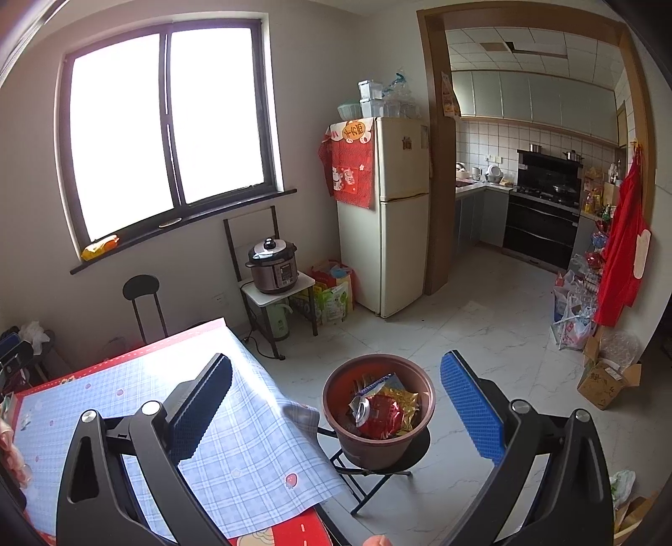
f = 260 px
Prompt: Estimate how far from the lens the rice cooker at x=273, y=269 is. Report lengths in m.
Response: I'd say 1.373 meters.

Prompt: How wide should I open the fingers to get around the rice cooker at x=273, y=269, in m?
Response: I'd put it at 0.274 meters.

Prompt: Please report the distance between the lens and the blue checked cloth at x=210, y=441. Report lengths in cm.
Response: That's 40.6 centimeters.

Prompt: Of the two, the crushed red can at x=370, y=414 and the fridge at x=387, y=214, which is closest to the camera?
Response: Closer: the crushed red can

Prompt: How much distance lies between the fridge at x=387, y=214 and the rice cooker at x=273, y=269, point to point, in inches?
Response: The distance is about 28.4 inches.

